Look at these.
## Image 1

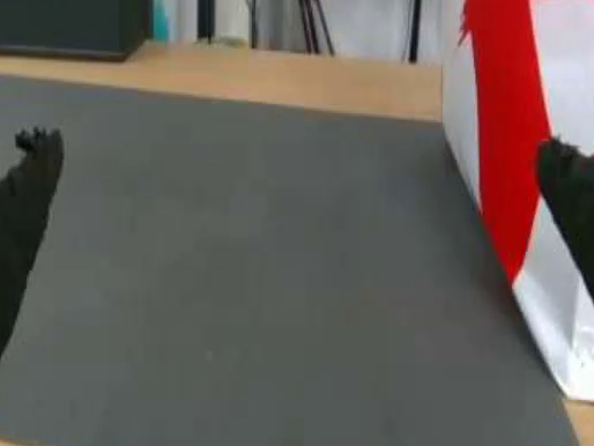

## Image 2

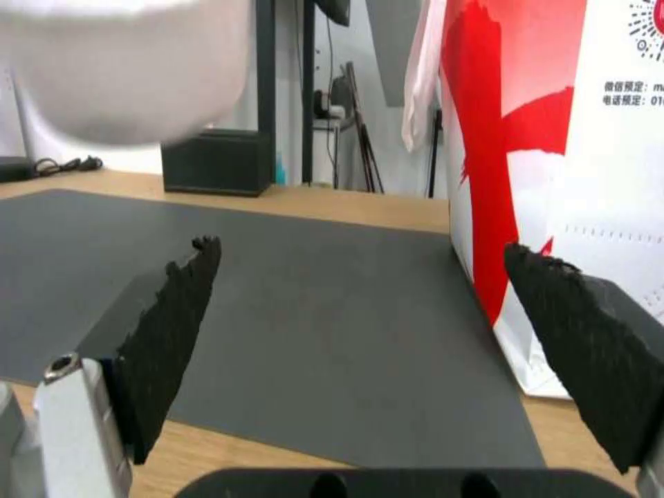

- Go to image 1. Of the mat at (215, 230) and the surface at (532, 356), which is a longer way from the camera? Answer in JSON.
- {"answer": "mat at (215, 230)"}
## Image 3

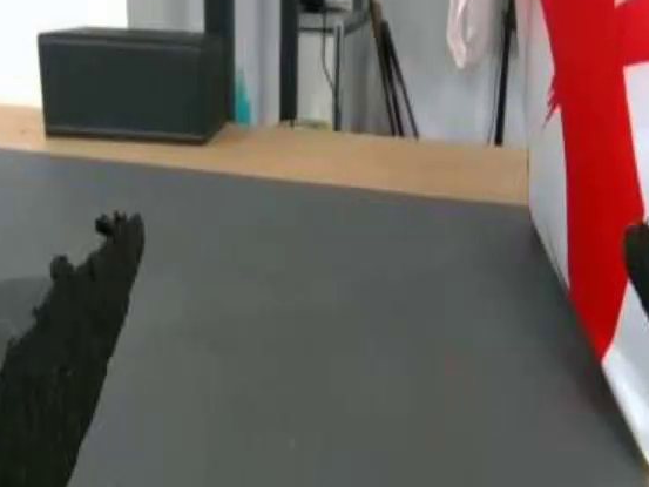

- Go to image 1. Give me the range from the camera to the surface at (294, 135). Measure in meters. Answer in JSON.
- {"answer_m": 0.51}
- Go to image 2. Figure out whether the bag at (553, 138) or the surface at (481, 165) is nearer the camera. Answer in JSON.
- {"answer": "bag at (553, 138)"}
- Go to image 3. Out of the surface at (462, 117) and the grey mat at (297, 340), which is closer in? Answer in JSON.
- {"answer": "grey mat at (297, 340)"}
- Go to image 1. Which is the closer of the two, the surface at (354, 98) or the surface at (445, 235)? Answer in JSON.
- {"answer": "surface at (445, 235)"}
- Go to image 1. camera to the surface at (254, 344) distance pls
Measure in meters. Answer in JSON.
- {"answer_m": 0.28}
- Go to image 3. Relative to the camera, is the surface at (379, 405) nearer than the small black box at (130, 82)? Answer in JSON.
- {"answer": true}
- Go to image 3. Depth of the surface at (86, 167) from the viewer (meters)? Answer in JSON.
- {"answer_m": 0.61}
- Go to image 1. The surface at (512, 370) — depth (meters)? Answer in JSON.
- {"answer_m": 0.28}
